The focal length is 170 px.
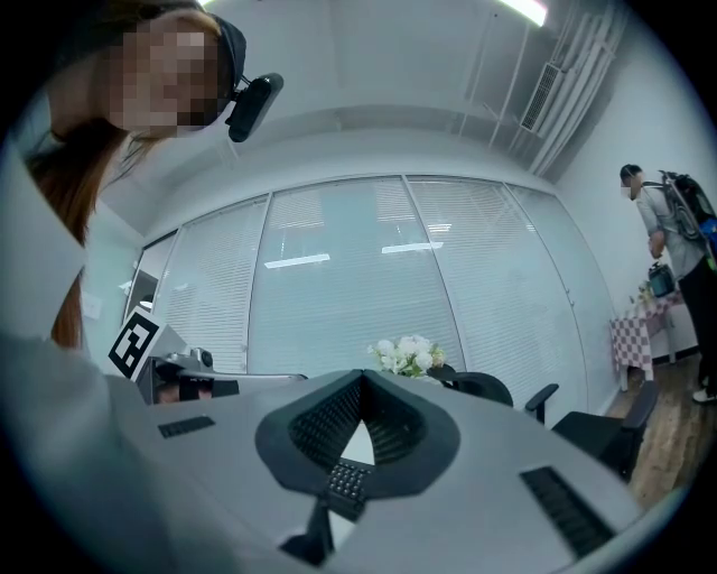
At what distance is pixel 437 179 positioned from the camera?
1149 mm

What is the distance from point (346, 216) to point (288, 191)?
54.0cm

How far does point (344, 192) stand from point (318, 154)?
604 millimetres

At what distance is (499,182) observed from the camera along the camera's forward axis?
1.146 m

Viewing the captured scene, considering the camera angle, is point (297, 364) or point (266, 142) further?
point (266, 142)

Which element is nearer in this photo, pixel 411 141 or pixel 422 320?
pixel 422 320

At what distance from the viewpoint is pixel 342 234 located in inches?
37.01

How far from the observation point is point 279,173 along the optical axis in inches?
45.72

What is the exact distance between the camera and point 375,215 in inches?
39.09

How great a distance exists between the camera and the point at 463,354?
698 mm

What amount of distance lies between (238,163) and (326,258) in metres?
1.681

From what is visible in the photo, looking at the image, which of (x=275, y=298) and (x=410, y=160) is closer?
(x=275, y=298)

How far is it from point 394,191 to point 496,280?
0.882m

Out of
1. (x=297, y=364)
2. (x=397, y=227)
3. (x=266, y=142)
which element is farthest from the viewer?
(x=266, y=142)

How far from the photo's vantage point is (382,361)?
0.430 meters

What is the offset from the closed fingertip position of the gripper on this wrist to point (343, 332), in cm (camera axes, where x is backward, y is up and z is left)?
(-64.5, -15.2, 8.3)

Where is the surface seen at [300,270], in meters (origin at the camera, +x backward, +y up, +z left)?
(-0.861, 0.088, 0.330)

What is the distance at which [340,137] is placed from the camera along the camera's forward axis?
53.26 inches

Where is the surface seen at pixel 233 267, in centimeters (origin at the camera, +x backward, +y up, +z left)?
(-87.6, 12.2, 78.8)

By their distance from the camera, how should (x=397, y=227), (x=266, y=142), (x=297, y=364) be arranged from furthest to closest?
1. (x=266, y=142)
2. (x=397, y=227)
3. (x=297, y=364)

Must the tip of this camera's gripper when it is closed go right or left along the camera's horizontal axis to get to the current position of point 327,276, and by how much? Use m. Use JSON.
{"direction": "left", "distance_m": 0.174}

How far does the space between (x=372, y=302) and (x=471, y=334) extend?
1.693 ft

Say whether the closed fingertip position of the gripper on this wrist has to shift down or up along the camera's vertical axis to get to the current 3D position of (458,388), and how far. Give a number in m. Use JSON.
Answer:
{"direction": "down", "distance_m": 0.215}

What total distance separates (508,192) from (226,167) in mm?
2831

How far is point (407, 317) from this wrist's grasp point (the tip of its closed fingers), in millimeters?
707

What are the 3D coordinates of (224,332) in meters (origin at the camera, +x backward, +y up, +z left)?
(-0.737, -0.240, 0.739)

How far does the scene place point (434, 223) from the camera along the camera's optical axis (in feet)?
3.204
